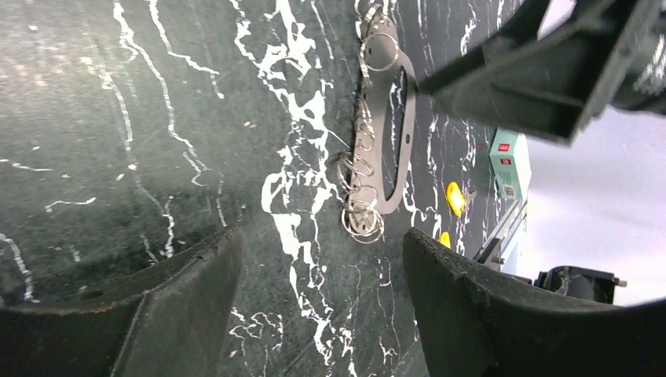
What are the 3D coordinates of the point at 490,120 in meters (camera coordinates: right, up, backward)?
(0.099, 0.043, -0.205)

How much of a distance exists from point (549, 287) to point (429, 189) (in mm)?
216

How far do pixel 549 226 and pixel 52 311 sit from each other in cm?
77.2

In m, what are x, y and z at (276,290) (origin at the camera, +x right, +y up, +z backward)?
(-0.027, -0.054, -0.184)

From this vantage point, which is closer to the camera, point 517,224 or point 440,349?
point 440,349

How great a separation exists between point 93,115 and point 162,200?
0.038 m

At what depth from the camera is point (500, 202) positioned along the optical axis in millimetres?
535

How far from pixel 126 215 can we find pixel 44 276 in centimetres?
3.0

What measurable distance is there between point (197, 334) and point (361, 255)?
0.160 m

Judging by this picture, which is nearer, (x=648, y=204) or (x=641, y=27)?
(x=641, y=27)

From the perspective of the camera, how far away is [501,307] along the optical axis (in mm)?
66

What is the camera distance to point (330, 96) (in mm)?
201

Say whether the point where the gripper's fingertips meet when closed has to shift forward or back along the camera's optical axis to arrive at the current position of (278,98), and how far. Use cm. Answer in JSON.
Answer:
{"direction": "forward", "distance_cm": 2.2}

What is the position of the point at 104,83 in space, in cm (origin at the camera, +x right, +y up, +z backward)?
(-7.5, 3.7, -11.4)

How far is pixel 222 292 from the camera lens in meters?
0.120

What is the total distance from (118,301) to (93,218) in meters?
0.064

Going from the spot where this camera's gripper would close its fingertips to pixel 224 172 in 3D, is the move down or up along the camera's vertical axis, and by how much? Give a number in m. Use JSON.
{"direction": "up", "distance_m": 0.026}

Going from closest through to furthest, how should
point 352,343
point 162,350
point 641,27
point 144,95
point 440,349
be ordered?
point 162,350, point 440,349, point 144,95, point 641,27, point 352,343

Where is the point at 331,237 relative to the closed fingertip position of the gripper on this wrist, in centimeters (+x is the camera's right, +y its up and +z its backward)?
(0.5, -1.1, -6.6)

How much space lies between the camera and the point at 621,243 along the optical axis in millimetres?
587

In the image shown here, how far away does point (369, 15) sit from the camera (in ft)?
0.735

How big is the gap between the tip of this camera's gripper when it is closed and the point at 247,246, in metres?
0.041

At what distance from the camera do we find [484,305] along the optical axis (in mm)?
72

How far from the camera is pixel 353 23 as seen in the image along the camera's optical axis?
21.1cm

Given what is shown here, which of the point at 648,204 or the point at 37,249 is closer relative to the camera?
the point at 37,249

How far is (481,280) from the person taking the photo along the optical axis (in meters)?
0.086

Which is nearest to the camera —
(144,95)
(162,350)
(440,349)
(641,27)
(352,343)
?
(162,350)
